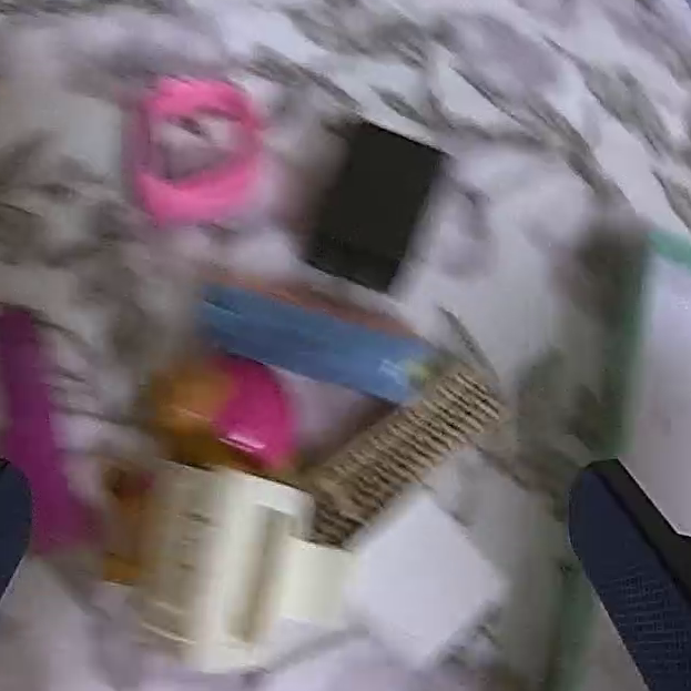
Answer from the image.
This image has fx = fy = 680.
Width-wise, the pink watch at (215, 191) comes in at five centimetres.
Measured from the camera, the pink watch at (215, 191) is twenty-four centimetres away.
